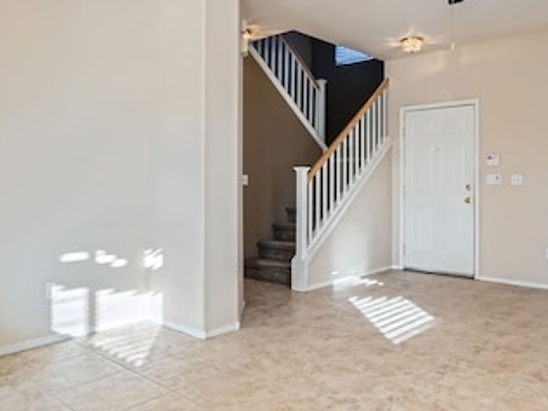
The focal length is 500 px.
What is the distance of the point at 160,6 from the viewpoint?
4.09 m

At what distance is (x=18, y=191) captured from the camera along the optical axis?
138 inches

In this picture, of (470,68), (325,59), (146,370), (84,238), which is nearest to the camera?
(146,370)

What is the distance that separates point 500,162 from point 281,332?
11.1ft

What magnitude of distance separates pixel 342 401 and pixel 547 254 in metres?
3.67

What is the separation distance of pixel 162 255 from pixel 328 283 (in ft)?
7.07

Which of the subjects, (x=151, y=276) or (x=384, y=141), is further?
(x=384, y=141)

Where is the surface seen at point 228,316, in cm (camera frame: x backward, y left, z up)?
(-395, 35, -86)

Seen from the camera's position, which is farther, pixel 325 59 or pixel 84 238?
pixel 325 59

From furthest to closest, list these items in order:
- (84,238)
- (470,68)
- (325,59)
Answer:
(325,59) → (470,68) → (84,238)

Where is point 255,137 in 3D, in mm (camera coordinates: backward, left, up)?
(-6707, 237, 930)

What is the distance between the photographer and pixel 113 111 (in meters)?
3.97

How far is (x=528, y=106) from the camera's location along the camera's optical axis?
17.5 ft

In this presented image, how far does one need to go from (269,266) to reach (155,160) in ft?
7.09

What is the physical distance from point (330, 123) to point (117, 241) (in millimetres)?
4573

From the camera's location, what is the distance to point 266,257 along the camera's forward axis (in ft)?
20.3

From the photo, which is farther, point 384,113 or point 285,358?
point 384,113

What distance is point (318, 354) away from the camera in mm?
3456

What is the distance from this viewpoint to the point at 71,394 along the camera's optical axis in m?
2.88

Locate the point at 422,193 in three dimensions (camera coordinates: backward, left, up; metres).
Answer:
(-6.30, -1.91, 0.17)

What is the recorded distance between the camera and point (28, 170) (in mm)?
3553

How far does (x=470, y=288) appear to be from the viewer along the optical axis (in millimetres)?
5387

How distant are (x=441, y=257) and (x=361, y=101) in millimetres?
2804
